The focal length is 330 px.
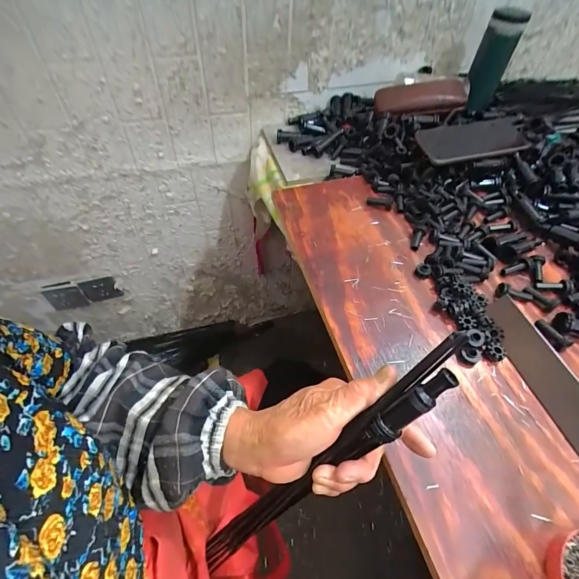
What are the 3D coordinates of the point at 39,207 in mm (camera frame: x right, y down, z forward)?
(-509, -166, 666)

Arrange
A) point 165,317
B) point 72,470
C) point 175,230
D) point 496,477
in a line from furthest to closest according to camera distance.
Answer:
point 165,317 > point 175,230 > point 496,477 > point 72,470

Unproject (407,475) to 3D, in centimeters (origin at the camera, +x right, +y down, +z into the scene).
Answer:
(10.1, 15.9, 28.0)

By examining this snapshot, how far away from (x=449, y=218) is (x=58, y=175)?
0.704m

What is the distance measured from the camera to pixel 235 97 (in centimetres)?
62.4

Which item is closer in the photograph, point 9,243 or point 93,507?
point 93,507

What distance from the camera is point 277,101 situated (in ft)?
2.200

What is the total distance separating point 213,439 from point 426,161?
1.600 ft

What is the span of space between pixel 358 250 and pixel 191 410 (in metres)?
0.298

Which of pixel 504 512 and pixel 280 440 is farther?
pixel 504 512

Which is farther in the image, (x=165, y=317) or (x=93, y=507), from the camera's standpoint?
(x=165, y=317)

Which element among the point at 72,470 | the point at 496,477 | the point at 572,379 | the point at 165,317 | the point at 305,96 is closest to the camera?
the point at 72,470

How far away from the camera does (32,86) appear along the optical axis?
0.514 m

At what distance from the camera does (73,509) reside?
0.654ft

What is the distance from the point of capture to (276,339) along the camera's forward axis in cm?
128.6

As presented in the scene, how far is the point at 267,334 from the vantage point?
128.7 centimetres

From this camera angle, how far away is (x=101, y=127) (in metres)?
0.587

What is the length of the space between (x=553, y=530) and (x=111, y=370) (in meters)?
0.387

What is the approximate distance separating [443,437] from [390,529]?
31.39 inches

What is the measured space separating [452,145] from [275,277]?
2.142ft

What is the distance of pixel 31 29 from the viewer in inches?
18.23

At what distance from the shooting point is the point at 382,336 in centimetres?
36.7

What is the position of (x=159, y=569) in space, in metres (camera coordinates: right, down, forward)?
(-0.112, 0.240, 0.281)
